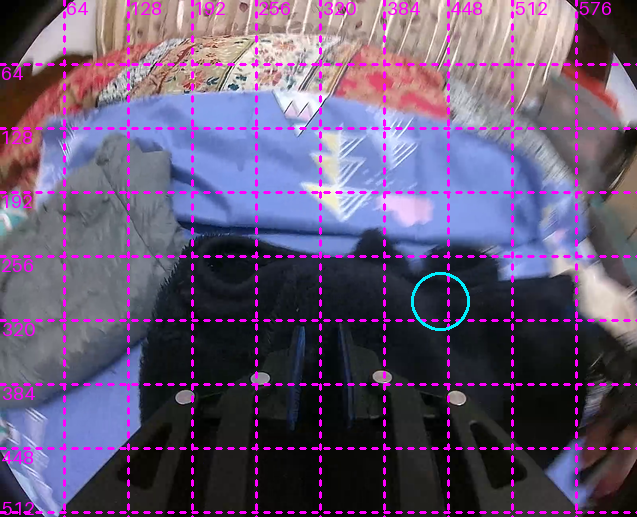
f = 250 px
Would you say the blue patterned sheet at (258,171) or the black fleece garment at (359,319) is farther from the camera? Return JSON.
{"answer": "blue patterned sheet"}
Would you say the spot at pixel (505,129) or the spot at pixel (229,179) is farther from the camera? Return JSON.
{"answer": "spot at pixel (505,129)"}
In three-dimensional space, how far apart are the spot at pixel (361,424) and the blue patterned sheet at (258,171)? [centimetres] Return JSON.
{"answer_cm": 31.0}
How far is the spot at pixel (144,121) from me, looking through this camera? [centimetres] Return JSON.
{"answer_cm": 26.2}
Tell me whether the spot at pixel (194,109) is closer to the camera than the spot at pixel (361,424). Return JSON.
{"answer": false}
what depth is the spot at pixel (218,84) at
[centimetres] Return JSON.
{"answer_cm": 28.0}
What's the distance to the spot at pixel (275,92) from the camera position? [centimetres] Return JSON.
{"answer_cm": 29.3}
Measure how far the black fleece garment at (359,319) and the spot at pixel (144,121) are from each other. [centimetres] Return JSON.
{"answer_cm": 42.5}
